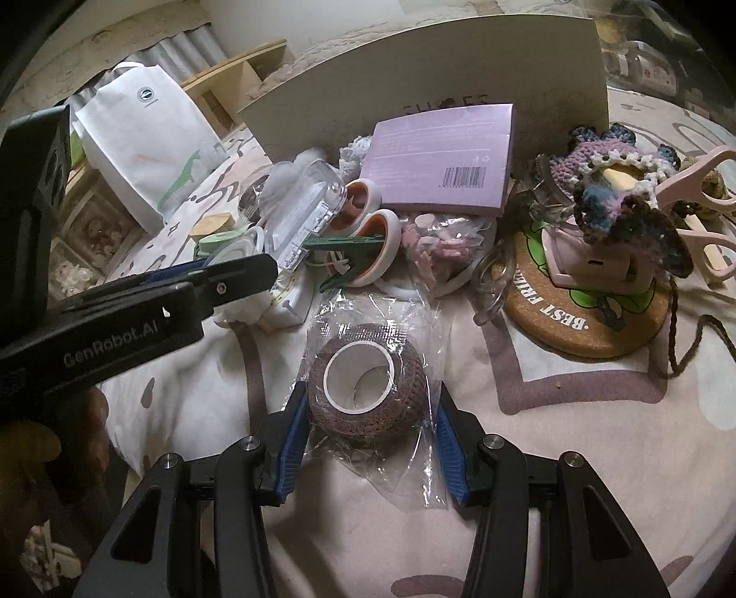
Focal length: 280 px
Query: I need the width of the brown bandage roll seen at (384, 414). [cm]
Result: 4.7
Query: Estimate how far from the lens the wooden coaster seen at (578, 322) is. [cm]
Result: 9.1
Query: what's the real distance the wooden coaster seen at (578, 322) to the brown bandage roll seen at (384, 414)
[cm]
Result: 8.4
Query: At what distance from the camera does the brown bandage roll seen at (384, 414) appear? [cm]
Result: 9.4
